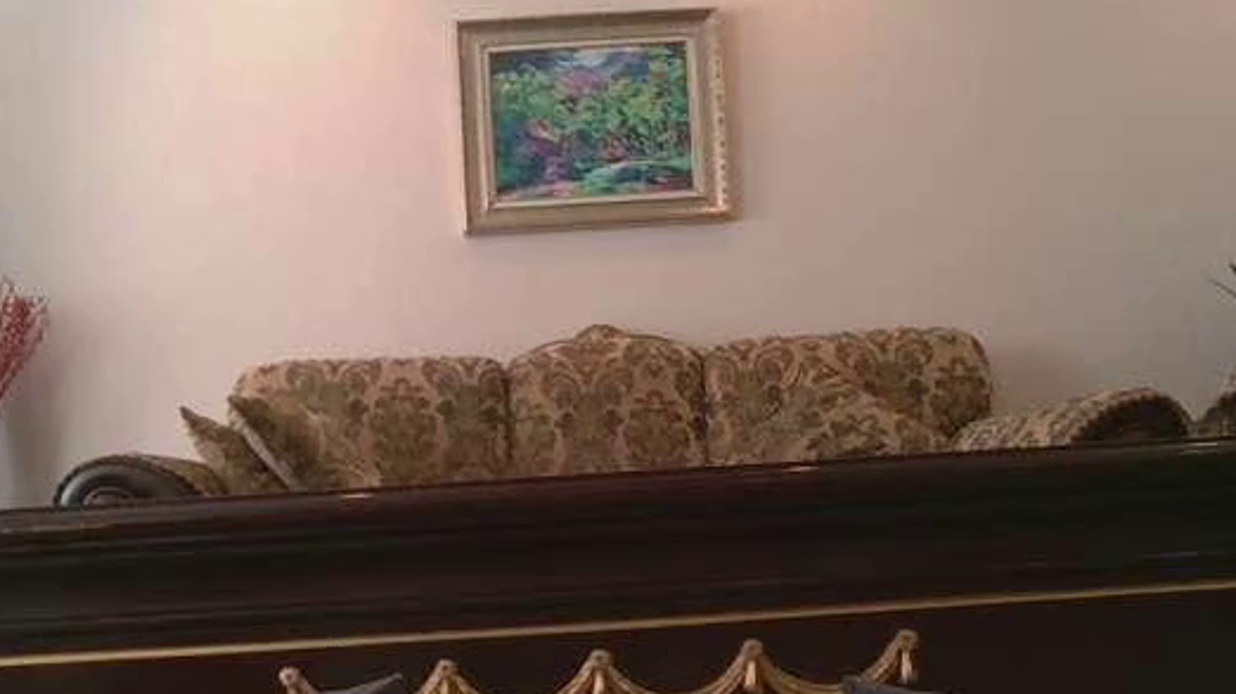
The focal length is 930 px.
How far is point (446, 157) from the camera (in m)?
2.634
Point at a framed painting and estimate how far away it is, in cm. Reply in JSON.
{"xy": [588, 110], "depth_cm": 262.4}
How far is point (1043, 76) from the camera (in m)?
2.627
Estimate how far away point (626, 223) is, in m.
2.622
